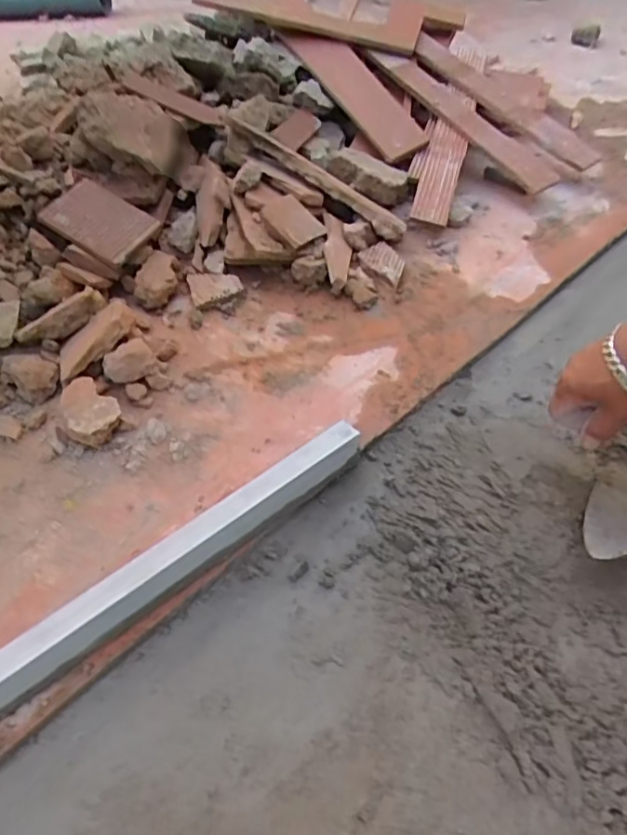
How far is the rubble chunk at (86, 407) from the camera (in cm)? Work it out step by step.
Opposite edges: (90, 377), (90, 447)
True span ≈ 8.0 cm
Span in pixels = 447 - 377 = 70 px
Focal length ≈ 570 px
Depth = focal length × true span / span in pixels = 570 × 8.0 / 70 = 65.1 cm
